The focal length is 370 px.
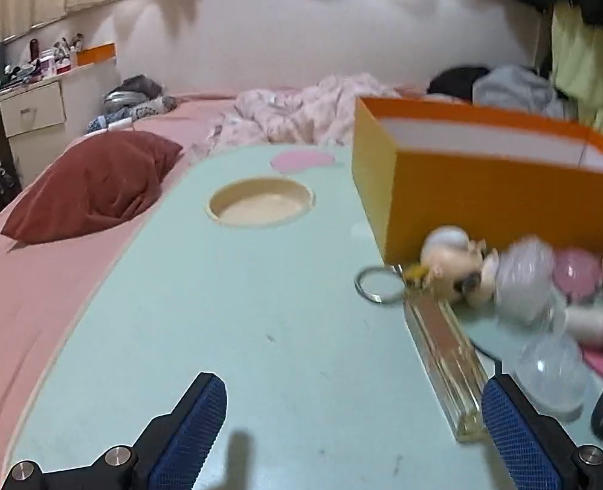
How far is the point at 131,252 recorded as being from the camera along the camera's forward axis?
22.9 centimetres

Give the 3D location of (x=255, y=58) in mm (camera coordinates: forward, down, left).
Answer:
(1445, -794, 214)

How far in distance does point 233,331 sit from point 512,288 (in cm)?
13.2

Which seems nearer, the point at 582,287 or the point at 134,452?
the point at 134,452

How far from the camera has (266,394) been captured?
0.465ft

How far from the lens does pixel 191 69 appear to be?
4.844ft

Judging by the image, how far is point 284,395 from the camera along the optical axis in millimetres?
141

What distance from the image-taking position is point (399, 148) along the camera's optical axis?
17.6cm

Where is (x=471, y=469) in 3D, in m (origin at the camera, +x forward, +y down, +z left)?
(0.106, 0.081, -0.060)

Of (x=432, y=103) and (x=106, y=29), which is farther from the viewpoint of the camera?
(x=106, y=29)

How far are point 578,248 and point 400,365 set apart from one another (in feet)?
0.57

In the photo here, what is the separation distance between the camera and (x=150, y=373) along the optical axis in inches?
5.97

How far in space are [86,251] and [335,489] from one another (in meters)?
0.74

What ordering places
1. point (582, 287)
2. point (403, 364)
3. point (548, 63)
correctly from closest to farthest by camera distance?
point (403, 364)
point (582, 287)
point (548, 63)

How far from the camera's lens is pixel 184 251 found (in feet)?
0.75

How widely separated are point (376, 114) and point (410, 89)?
4.265ft

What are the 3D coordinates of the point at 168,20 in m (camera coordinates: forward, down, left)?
(1.344, -0.983, 0.608)

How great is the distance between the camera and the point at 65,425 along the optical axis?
126mm

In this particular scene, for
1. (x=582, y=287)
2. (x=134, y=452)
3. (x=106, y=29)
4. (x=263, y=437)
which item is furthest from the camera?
(x=106, y=29)

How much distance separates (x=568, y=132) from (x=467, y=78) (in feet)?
3.89

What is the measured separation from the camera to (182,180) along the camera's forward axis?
0.32 m

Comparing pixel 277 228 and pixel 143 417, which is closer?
pixel 143 417

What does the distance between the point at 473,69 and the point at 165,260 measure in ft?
4.86
